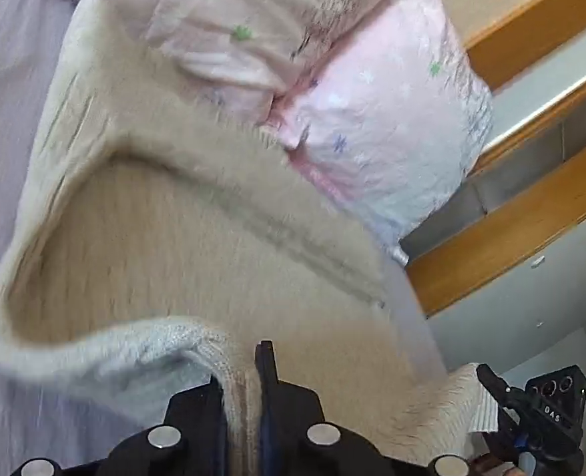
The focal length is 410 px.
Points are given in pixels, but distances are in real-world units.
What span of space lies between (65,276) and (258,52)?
37.0 centimetres

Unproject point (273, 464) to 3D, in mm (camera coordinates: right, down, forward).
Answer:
(-3, 44, 71)

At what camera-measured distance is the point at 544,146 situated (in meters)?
1.48

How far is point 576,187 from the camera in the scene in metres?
1.60

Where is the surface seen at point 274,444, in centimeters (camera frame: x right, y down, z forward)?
(-0.3, 4.1, 7.5)

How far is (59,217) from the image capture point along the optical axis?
131mm

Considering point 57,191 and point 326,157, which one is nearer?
point 57,191

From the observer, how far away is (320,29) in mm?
467

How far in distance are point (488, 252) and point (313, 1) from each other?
158.1 cm

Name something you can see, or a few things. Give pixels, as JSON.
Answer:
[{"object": "cream knitted sweater", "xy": [180, 246]}, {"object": "wooden wall niche", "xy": [567, 152]}]

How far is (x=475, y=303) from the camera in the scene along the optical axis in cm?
185.5

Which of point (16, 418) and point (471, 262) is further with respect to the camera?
point (471, 262)

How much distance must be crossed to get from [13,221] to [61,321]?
57mm

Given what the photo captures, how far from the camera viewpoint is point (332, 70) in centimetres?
54.1

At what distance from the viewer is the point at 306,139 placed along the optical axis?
0.56 m

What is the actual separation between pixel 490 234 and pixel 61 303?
187.7cm

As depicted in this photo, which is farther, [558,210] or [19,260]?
[558,210]

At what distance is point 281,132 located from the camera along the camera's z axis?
1.746 ft
